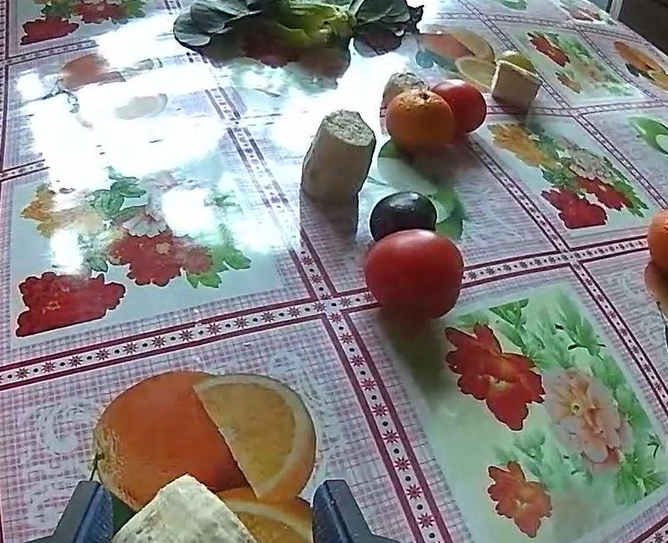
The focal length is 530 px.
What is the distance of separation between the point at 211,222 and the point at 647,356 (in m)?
0.194

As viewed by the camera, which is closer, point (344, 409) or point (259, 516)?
point (259, 516)

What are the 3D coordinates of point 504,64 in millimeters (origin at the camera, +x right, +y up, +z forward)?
(116, 136, 315)

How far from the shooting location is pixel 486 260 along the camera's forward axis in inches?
8.57

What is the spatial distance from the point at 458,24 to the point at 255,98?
21.4 centimetres

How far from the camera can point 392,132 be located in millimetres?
259

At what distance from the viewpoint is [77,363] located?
15.4 centimetres

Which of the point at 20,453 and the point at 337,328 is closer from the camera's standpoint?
the point at 20,453

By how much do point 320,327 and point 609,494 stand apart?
11.8 centimetres

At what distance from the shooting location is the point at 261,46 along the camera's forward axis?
323 millimetres

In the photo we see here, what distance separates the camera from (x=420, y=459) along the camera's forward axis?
0.151 m

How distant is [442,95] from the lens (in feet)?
0.886

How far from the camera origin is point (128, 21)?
321 mm

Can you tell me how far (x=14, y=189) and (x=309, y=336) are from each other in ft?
0.509

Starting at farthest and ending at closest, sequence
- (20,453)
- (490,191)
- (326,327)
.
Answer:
(490,191) > (326,327) > (20,453)

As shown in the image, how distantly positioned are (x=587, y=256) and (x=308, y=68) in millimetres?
194

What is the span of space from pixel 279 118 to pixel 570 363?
0.598 ft

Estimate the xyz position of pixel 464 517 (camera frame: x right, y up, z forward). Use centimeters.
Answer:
(4.2, -6.9, 14.0)

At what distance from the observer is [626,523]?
0.476 feet

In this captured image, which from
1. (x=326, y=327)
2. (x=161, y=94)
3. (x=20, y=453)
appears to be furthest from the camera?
(x=161, y=94)

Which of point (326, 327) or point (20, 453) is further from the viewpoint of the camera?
point (326, 327)

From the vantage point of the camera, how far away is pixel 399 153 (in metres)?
0.264

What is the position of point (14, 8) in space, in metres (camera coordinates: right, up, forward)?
(-0.217, 0.208, 0.304)
